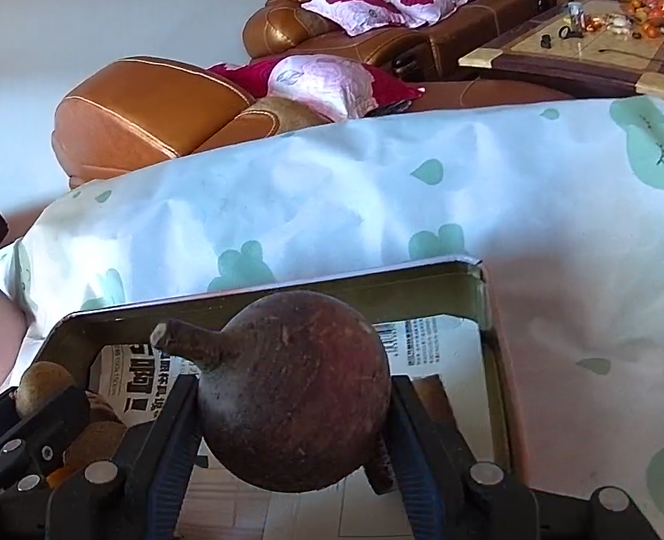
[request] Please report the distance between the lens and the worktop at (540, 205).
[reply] From the lens, the worktop at (540, 205) is about 16.9cm away.
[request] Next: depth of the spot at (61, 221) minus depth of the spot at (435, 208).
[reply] The front-to-back separation from the spot at (435, 208) back to the spot at (61, 221) is 7.9cm.
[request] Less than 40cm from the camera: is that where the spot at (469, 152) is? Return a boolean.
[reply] True
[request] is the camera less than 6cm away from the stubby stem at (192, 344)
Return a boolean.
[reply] False
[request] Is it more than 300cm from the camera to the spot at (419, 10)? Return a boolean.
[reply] False
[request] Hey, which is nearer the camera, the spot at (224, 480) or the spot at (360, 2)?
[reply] In this photo, of the spot at (224, 480) and the spot at (360, 2), the one closer to the camera is the spot at (224, 480).
